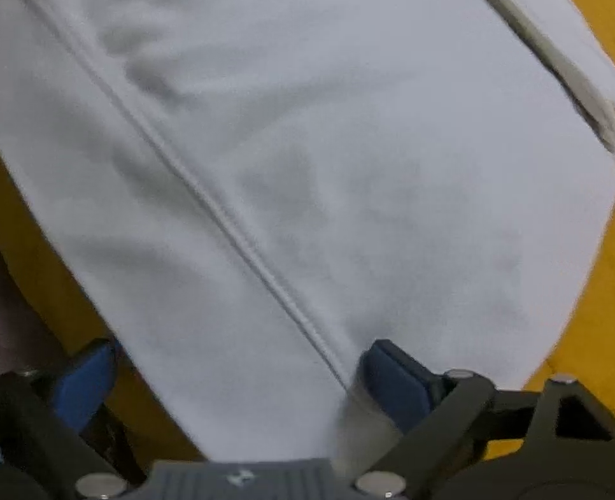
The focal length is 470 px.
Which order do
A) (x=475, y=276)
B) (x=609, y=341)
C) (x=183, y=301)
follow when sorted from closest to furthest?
(x=183, y=301) < (x=475, y=276) < (x=609, y=341)

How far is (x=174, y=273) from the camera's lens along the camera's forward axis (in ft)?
0.430

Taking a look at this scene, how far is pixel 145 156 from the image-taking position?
0.134 meters

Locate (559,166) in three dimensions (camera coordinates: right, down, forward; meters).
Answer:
(0.125, -0.039, 0.206)

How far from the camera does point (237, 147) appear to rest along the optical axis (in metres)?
0.141

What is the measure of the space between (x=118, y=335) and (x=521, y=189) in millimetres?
162

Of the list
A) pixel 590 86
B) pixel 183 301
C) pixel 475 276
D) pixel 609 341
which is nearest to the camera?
pixel 183 301

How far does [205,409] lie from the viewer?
12.6 centimetres

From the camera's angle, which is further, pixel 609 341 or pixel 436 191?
pixel 609 341

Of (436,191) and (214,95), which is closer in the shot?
(214,95)

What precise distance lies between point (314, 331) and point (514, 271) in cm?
8.3

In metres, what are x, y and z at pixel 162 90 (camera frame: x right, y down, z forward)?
(-0.045, -0.050, 0.138)

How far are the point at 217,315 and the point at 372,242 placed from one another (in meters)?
0.054

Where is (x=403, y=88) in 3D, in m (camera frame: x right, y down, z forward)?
(0.038, -0.062, 0.175)

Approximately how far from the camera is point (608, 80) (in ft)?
1.232

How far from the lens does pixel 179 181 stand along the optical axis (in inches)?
5.31

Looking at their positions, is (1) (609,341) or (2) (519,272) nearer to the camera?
(2) (519,272)

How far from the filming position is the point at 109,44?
137 mm

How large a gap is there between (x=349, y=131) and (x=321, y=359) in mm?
76

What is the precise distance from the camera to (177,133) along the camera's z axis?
0.137 meters

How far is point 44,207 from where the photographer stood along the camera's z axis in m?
0.132

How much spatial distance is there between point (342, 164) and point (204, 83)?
52 mm

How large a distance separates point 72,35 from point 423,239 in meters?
0.137
